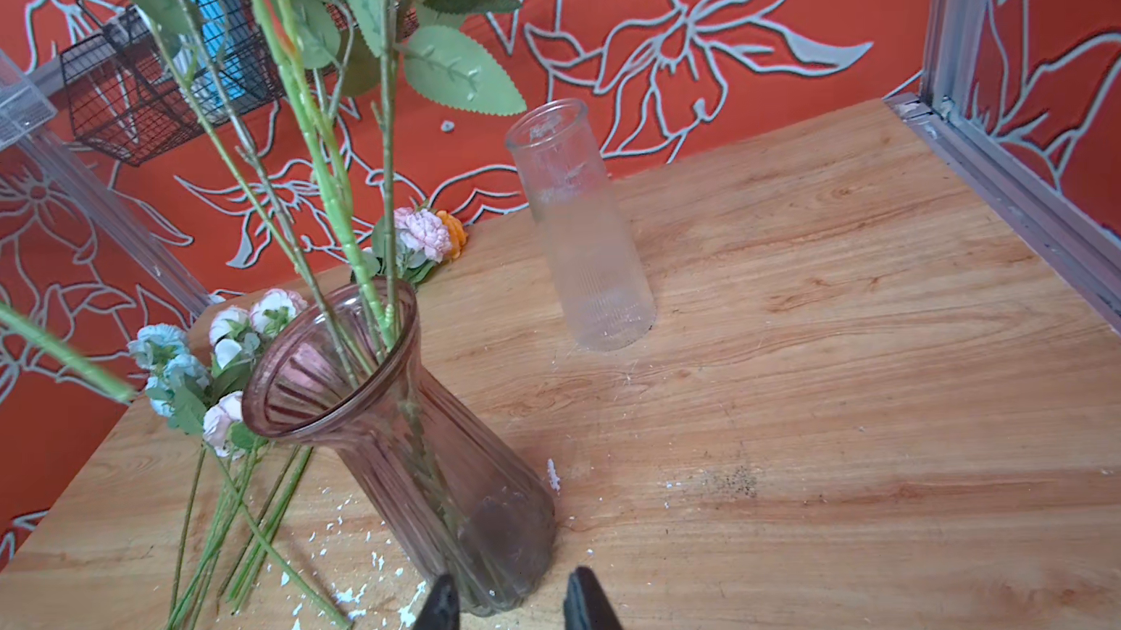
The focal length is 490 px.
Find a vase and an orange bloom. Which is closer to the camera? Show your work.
Vase: pixel (461, 500), depth ≈ 28.3 cm
Orange bloom: pixel (452, 223), depth ≈ 68.2 cm
Comparison: 28.3 < 68.2
Closer to the camera: vase
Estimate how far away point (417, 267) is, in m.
0.66
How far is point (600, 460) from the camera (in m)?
0.39
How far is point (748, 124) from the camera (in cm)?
62.4
